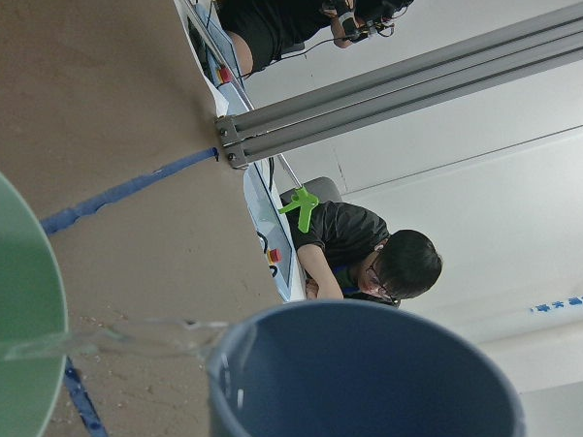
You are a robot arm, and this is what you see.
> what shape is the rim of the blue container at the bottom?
Round, seen as an oval
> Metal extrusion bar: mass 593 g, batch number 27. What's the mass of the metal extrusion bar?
The metal extrusion bar has a mass of 593 g.
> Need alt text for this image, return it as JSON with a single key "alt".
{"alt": "Tilted close-up of a blue cup and a pale green round item over a brown surface with blue tape, with a metal bar and two people in dark clothes behind"}
> What distance is there between the point at column 134, row 338 and point column 474, row 193, in cm?
249
> In this image, which is closer: point column 216, row 241 or point column 260, row 427?
point column 260, row 427
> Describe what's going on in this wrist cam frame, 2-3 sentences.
The view is tilted, with a blue cup-like container and part of a pale green round item close to the camera over a brown surface marked with blue tape. A metal extrusion bar crosses the upper part of the frame. Beyond it, a person with dark hair and glasses is leaning forward, and another person in dark clothing is partly visible at the top.
> Tell which is farther away: point column 280, row 359 or the point at column 134, row 338.
point at column 134, row 338
